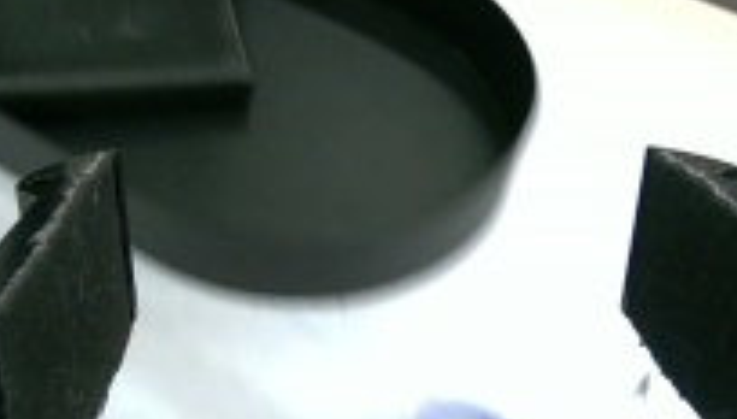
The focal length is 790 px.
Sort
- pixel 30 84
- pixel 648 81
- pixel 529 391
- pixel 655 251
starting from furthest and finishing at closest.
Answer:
pixel 648 81
pixel 30 84
pixel 529 391
pixel 655 251

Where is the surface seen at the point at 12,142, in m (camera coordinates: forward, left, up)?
(0.224, 0.104, 0.020)

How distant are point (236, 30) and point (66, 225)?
0.203 metres

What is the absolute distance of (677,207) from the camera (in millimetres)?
101

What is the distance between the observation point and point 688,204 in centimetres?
9.9

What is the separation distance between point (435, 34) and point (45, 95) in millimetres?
144

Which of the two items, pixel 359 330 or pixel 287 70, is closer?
pixel 359 330

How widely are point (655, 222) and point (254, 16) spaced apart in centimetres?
23.2

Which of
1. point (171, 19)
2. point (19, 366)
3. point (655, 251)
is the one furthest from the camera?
point (171, 19)

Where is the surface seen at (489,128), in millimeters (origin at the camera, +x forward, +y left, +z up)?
(280, -42, 28)

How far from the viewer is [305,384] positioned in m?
0.207

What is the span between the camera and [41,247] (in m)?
0.078

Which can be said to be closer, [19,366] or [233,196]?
[19,366]

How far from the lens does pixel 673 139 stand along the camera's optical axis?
0.963 ft

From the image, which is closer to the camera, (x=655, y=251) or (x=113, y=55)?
(x=655, y=251)

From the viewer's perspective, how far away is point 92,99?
0.252 meters

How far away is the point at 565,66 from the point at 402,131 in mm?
81

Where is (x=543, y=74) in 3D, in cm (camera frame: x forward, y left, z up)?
(31.0, -6.7, 5.2)

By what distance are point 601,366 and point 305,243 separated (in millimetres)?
91

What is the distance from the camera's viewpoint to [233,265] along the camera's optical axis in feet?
0.702

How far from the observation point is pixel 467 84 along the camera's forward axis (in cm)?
29.2

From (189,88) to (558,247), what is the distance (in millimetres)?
130

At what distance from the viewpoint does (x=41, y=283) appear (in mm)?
77
